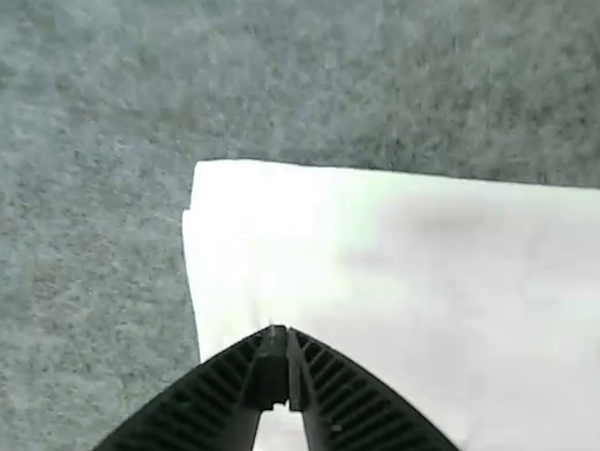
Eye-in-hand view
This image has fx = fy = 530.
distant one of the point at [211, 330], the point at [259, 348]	the point at [211, 330]
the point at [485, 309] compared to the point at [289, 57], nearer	the point at [289, 57]
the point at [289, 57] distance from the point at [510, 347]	0.119 m
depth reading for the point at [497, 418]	0.187 m
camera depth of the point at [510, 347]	0.180 m
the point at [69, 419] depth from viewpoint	0.199 m
